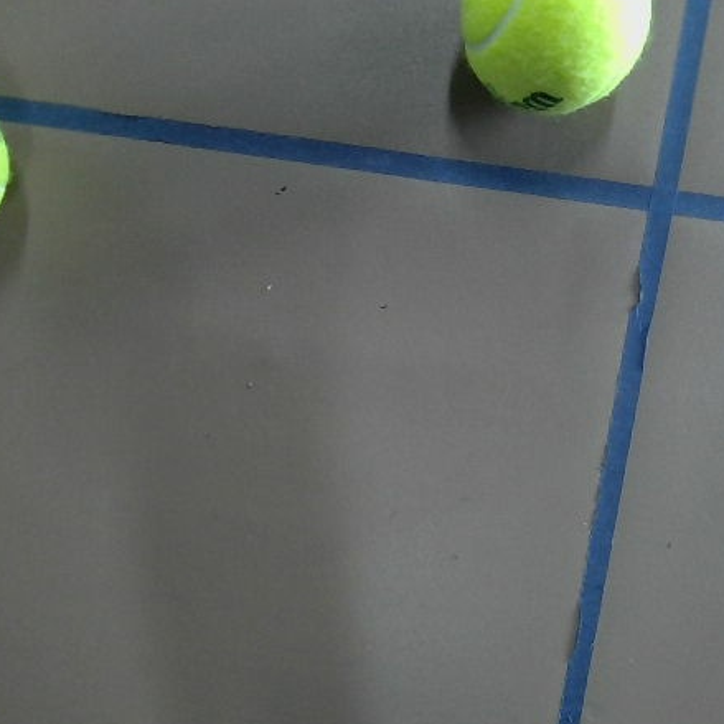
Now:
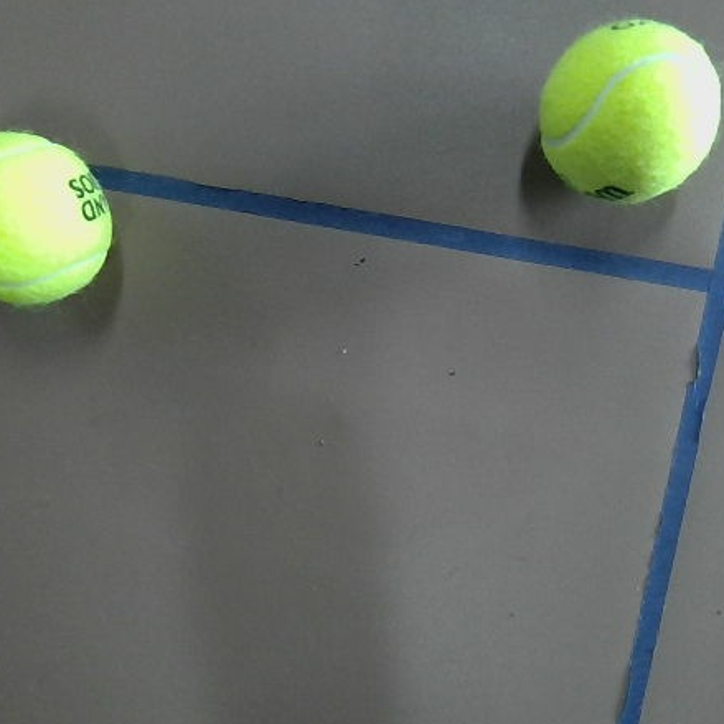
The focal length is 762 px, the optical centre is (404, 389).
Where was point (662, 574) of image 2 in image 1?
[609, 508]
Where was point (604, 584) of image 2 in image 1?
[551, 521]
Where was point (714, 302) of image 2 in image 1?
[656, 221]
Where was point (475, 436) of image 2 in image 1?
[411, 372]
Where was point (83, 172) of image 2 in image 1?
out of view
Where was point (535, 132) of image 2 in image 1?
[460, 42]
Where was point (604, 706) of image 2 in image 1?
[555, 646]
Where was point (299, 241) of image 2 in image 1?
[215, 171]
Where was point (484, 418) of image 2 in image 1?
[419, 352]
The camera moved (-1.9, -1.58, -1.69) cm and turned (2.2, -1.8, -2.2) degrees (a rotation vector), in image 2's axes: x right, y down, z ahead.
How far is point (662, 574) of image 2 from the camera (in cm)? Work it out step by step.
Same point in image 1: (609, 508)
Lens distortion: small
Corrected for the turn = (609, 508) rotated by (-2.2, 1.8, 2.2) degrees = (631, 548)
Disparity in x = 631 − 662 = -31 px
Pixels from centre = 631 − 404 = 227 px
Depth = (focal length × move right − pixels from centre × move ahead) / disparity = (762 × (-1.9) − 227 × (-1.69)) / (-31) = (-1447.8 − (-383.63)) / (-31) = -1064.17 / (-31) = 34.3 cm
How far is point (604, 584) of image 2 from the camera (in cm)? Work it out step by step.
Same point in image 1: (551, 521)
Lens distortion: small
Corrected for the turn = (551, 521) rotated by (-2.2, 1.8, 2.2) degrees = (571, 558)
Disparity in x = 571 − 604 = -33 px
Pixels from centre = 571 − 404 = 167 px
Depth = (focal length × move right − pixels from centre × move ahead) / disparity = (762 × (-1.9) − 167 × (-1.69)) / (-33) = (-1447.8 − (-282.23)) / (-33) = -1165.57 / (-33) = 35.3 cm
